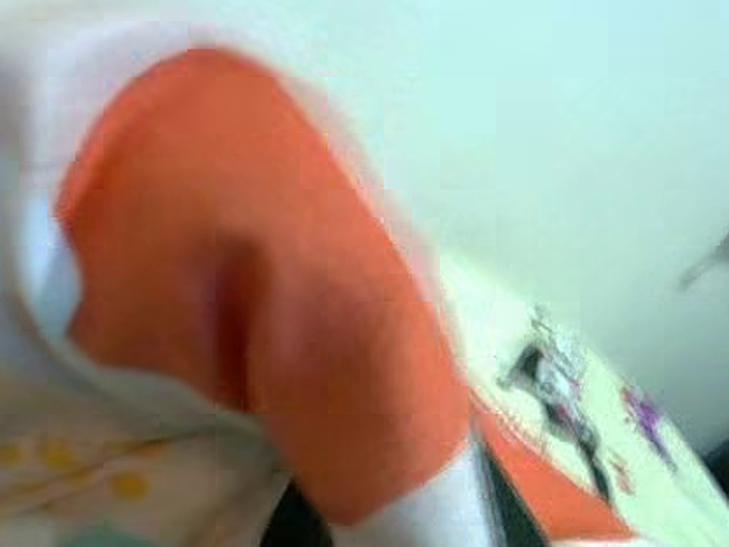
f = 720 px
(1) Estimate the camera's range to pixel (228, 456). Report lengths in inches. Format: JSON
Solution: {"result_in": 3.6}
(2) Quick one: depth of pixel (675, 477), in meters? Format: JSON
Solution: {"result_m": 0.895}
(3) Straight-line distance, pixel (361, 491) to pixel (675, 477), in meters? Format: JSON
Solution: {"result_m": 0.943}
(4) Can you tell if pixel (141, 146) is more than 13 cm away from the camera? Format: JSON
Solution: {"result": false}
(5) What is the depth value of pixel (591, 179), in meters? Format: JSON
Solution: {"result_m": 0.935}
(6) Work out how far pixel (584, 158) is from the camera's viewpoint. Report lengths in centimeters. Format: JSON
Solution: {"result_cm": 91.1}
